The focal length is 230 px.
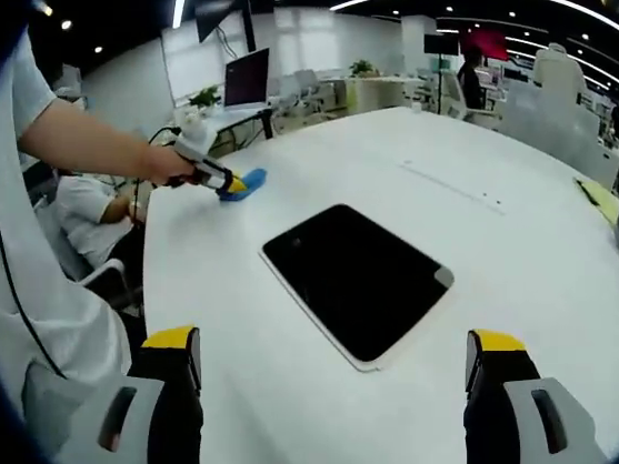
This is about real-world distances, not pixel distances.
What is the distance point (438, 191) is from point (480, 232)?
0.416ft

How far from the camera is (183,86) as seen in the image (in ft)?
9.584

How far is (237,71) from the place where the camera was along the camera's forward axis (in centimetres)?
77.3

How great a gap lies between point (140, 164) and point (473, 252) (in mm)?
537

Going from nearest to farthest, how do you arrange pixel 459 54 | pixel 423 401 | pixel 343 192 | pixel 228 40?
pixel 423 401 < pixel 343 192 < pixel 459 54 < pixel 228 40

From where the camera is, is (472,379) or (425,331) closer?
(472,379)

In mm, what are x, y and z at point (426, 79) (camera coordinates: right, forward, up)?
(1964, 3020, 2625)

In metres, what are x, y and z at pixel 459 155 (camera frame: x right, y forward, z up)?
(0.390, 0.498, 0.199)

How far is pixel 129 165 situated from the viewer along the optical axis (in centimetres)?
29.9

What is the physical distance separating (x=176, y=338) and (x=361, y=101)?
12.911 ft

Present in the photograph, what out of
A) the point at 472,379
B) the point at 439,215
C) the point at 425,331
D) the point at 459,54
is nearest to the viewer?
the point at 472,379

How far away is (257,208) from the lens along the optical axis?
43.0 centimetres

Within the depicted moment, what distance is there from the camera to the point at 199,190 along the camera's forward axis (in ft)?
1.812

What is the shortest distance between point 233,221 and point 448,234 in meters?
0.355

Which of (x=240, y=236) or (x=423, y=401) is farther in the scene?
(x=240, y=236)

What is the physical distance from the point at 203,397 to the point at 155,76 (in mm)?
4391

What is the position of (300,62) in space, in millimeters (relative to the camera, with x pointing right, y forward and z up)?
(-212, 3535, 3147)

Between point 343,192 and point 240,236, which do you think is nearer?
point 240,236

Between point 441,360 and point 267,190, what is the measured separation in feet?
1.401

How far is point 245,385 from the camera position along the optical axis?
186 mm

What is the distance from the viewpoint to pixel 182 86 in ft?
9.550

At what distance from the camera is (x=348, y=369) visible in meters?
0.189

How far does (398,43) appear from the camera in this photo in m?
3.926
